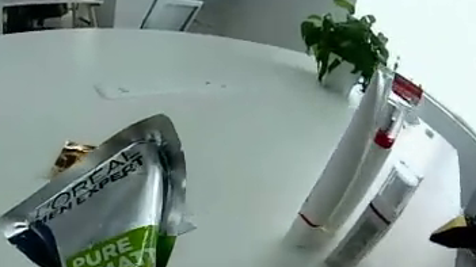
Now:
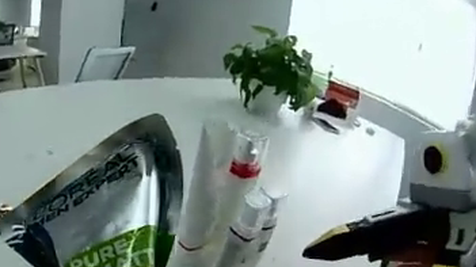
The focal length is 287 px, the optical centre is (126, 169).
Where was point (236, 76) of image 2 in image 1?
[310, 47]
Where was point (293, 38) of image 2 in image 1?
[370, 19]
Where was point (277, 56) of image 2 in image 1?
[357, 32]
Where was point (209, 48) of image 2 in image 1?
[272, 16]
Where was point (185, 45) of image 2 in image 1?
[245, 12]
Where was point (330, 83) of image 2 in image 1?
[396, 75]
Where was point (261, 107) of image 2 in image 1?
[335, 84]
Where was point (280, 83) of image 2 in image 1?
[358, 61]
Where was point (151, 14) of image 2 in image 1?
out of view
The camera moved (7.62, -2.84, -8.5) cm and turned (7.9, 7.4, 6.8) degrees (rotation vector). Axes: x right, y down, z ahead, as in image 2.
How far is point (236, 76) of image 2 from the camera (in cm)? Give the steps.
Match in image 1: (310, 47)
Lens distortion: too large to triangulate
Estimated depth ≈ 106.3 cm
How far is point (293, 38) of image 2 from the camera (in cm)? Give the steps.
Match in image 1: (370, 19)
Lens distortion: too large to triangulate
Estimated depth ≈ 93.5 cm
